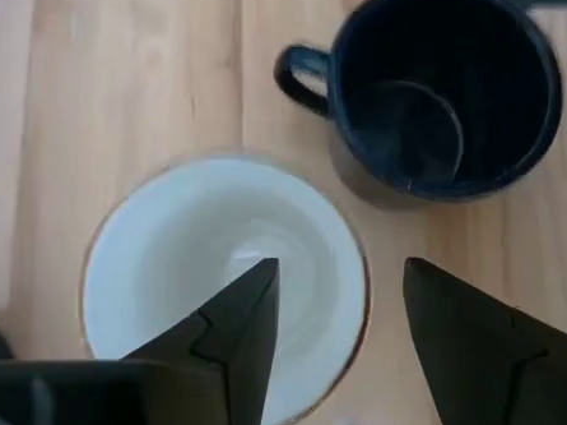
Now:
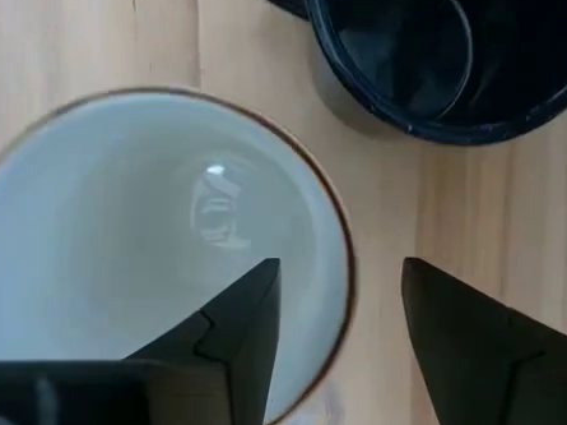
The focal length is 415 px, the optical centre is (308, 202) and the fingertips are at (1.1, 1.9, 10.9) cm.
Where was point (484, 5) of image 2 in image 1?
[466, 103]
